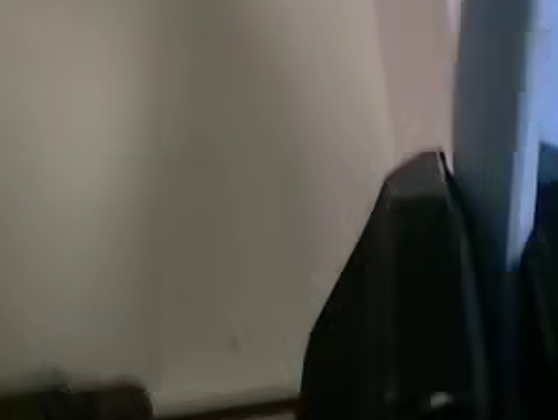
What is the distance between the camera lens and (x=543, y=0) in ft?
0.21

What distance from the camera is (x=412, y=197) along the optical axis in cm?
7.3

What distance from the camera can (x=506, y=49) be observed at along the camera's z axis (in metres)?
0.07

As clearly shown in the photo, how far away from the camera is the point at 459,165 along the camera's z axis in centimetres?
7.5

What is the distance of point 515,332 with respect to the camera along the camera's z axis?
0.07 m

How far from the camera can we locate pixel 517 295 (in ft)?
0.22

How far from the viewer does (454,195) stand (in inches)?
2.88

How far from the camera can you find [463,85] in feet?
0.25
